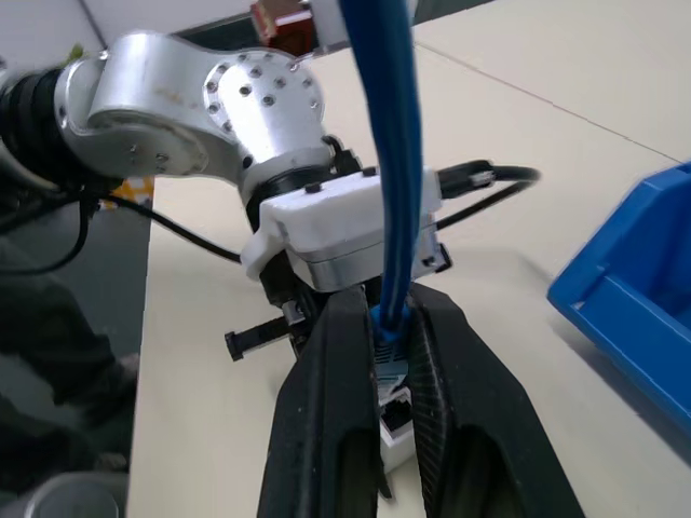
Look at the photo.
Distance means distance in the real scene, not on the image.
How distant is the point at [645, 219] from the point at [220, 91]?
=> ~0.193 meters
Which object has the greater depth, the point at [69, 395] or the point at [634, 292]?
=> the point at [69, 395]
closest to cam between the point at [159, 454] and the point at [625, 237]?
=> the point at [625, 237]
Which is closer to the camera if you compare the point at [645, 219] and the point at [220, 91]?
=> the point at [645, 219]
